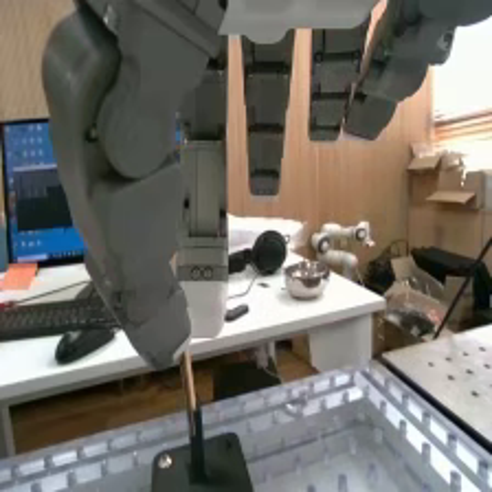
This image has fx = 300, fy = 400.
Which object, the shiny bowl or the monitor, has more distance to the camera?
That would be the monitor.
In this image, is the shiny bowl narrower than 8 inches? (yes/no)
yes
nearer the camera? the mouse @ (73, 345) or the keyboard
The mouse, I think.
